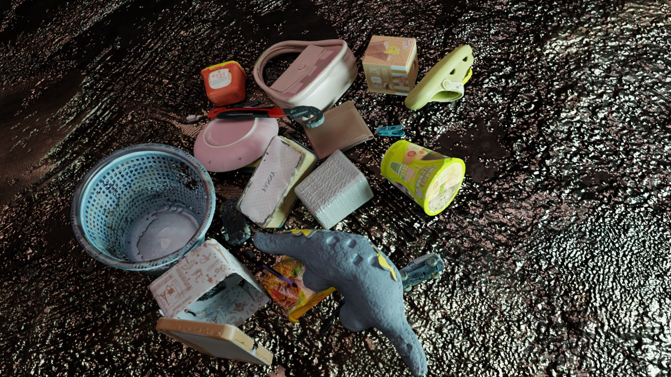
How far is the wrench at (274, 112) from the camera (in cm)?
99.1
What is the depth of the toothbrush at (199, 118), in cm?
110.9
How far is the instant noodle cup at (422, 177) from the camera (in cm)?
87.2
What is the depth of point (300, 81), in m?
1.030
